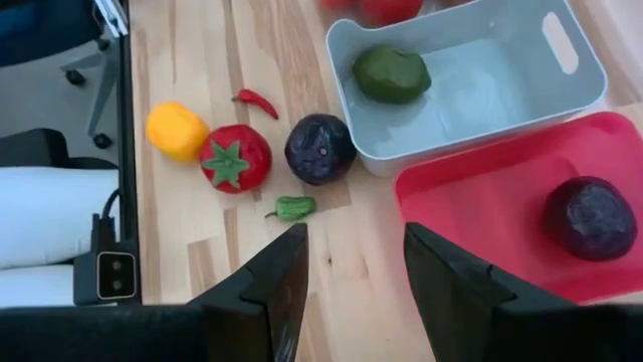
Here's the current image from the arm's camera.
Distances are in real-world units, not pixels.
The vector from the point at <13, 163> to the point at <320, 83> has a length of 67.5 cm.
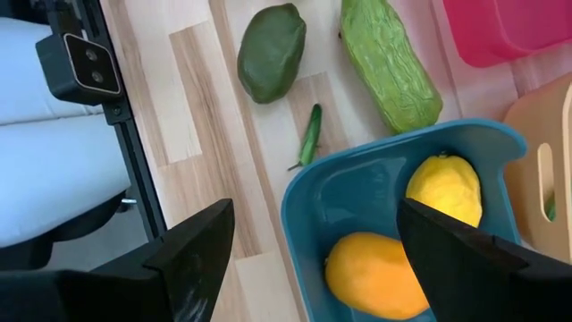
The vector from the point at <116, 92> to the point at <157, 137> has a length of 4.9 cm.
